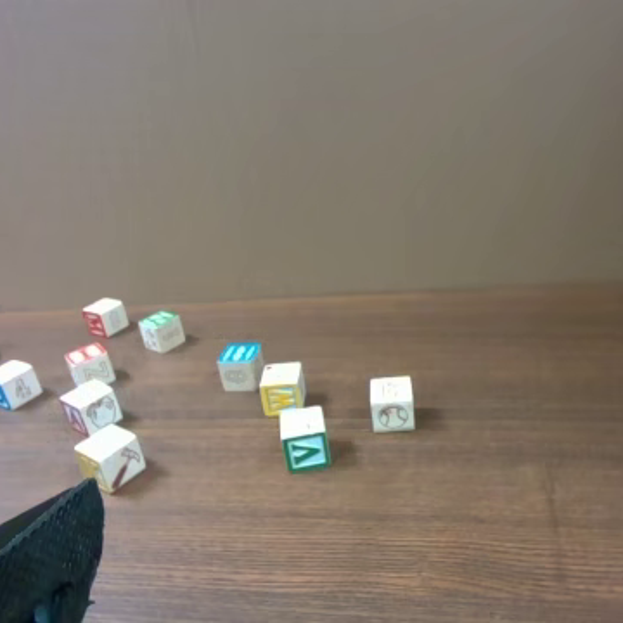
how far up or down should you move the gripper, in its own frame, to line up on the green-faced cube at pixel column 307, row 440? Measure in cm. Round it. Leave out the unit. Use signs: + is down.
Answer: 16
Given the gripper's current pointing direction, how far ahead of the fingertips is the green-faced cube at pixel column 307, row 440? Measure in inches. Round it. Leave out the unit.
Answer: 9
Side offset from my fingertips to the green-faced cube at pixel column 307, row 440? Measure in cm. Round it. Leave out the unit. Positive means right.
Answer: -5
